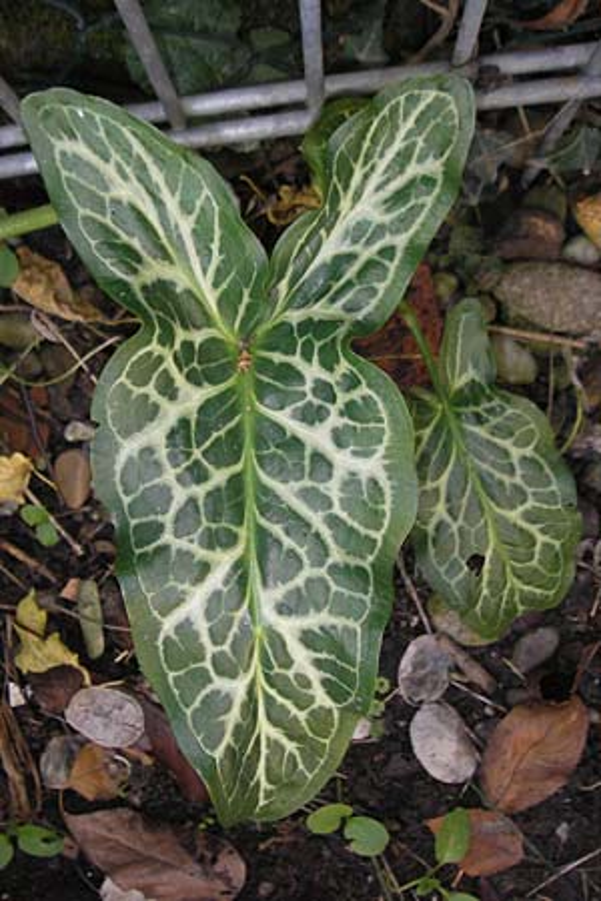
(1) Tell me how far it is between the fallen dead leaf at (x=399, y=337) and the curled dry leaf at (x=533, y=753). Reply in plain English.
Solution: The distance is about 16.5 cm.
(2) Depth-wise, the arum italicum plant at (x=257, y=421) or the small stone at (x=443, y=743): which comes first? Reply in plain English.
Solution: Looks like the arum italicum plant.
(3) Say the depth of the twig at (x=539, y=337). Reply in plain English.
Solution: Around 70.2 cm.
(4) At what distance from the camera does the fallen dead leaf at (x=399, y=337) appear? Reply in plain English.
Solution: Depth: 69.2 cm.
